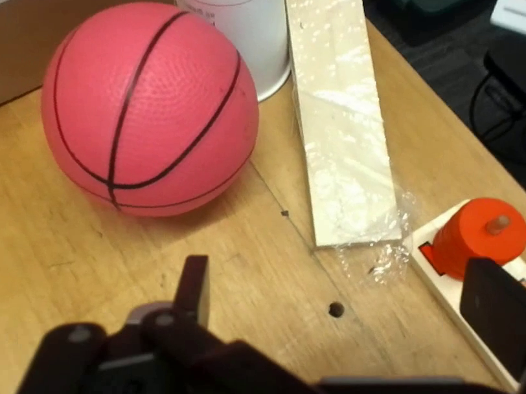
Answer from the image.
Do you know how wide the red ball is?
11.1 centimeters
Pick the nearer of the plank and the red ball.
the red ball
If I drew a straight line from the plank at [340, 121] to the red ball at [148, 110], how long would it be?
14.2 centimeters
